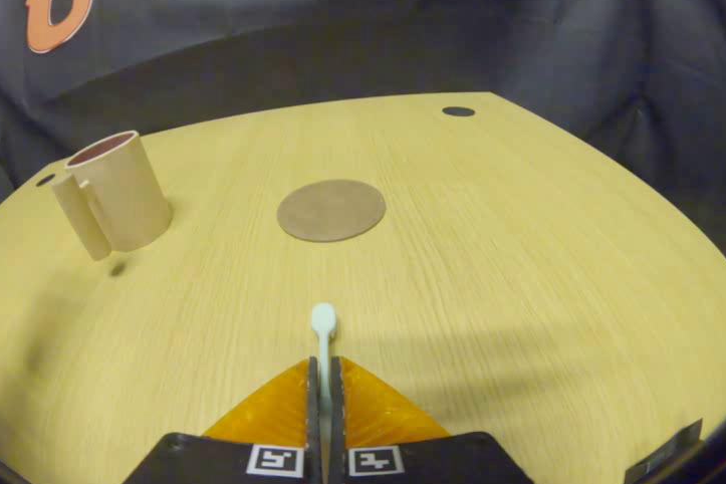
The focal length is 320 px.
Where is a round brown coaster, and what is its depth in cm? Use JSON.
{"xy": [330, 208], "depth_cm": 27.5}
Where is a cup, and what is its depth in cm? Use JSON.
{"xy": [107, 191], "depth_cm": 21.3}
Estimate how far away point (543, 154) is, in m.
0.33
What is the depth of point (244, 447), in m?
0.07
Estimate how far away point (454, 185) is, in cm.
29.1
